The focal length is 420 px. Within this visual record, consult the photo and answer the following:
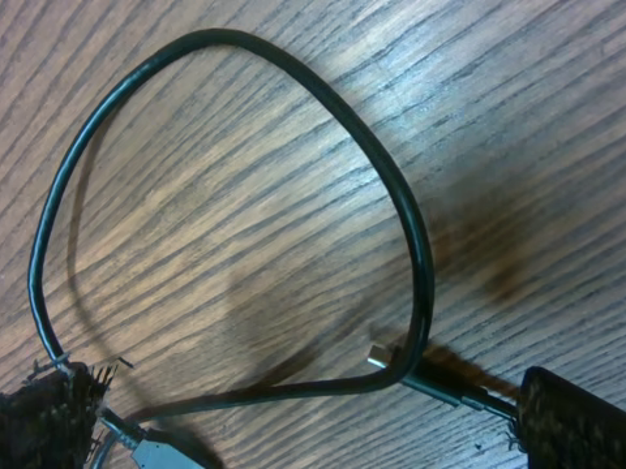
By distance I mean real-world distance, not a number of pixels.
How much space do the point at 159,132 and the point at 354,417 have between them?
0.121 m

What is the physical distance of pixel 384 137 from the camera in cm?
12.7

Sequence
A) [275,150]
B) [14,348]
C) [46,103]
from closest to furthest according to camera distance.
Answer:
[275,150] → [46,103] → [14,348]

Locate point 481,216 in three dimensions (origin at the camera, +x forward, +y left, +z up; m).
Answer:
(0.122, -0.049, 0.005)

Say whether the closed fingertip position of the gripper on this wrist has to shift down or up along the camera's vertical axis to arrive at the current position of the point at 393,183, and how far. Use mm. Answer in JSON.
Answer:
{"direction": "up", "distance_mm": 49}

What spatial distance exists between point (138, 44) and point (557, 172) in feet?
0.464

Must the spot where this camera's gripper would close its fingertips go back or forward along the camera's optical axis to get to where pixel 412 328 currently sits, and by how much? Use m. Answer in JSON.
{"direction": "forward", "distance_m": 0.024}

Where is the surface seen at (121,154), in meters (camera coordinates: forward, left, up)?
(0.157, 0.071, 0.030)

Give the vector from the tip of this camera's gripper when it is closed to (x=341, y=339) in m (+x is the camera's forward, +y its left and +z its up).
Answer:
(0.047, -0.009, -0.001)

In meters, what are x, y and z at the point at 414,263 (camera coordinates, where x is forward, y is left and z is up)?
(0.119, -0.029, -0.008)

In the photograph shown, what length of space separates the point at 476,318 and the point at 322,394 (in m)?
0.058

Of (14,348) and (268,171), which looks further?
(14,348)

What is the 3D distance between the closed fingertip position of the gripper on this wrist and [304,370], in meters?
0.054

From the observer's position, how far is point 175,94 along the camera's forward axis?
5.77 inches

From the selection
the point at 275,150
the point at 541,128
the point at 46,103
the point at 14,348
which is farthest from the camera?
the point at 14,348

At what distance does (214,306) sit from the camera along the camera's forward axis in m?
0.155

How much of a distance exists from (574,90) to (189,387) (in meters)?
0.162

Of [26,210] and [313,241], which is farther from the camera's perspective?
[26,210]

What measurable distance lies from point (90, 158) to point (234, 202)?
0.206 ft

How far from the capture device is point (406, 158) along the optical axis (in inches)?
4.97

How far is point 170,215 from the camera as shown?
15.5 cm

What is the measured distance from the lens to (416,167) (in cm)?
12.6

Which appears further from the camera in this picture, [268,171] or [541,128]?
[268,171]

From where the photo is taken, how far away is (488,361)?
128 millimetres

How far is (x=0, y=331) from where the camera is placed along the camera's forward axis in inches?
7.56

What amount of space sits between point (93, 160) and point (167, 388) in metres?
0.094

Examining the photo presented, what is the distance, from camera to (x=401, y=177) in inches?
4.89
